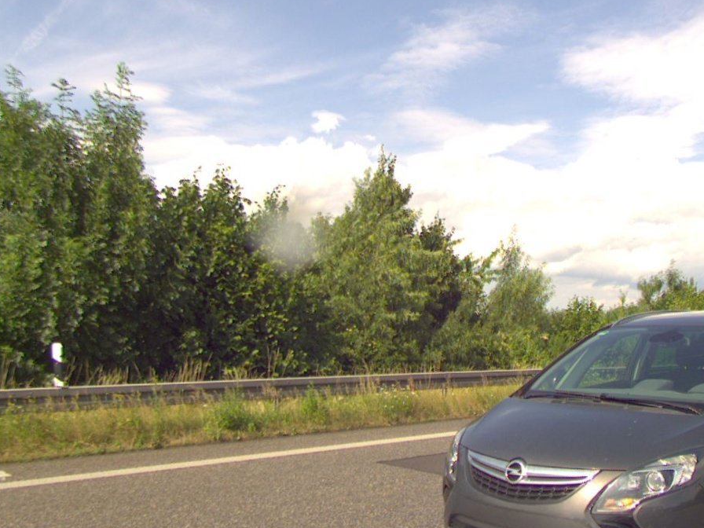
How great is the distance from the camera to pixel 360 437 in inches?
425

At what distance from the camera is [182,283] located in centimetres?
1455

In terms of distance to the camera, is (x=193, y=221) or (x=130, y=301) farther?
(x=193, y=221)

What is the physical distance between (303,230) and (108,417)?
13.5m

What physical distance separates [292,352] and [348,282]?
3.14 m

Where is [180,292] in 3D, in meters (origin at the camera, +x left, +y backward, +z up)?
(3.03, -13.88, -0.50)

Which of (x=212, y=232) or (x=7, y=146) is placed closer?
(x=7, y=146)

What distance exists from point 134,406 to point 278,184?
35.8ft

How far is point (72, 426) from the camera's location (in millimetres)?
9893

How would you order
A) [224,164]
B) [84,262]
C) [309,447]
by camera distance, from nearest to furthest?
[309,447] < [84,262] < [224,164]

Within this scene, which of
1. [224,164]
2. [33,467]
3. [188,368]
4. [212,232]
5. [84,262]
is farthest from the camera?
[224,164]

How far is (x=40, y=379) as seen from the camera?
12411 mm

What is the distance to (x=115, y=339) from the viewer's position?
510 inches

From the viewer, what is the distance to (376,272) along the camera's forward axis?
17771mm

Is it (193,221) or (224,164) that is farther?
(224,164)

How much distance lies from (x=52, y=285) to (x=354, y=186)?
30.7 feet

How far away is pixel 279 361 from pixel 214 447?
5178mm

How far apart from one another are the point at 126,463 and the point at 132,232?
5.39 m

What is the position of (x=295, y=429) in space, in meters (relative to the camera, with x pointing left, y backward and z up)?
(0.83, -11.49, -2.37)

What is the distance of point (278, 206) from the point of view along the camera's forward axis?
20493 mm

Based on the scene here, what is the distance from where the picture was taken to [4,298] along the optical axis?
1251 cm

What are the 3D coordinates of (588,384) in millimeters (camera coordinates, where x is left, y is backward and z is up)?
(-1635, -5315, -805)

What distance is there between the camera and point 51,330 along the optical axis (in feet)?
40.8
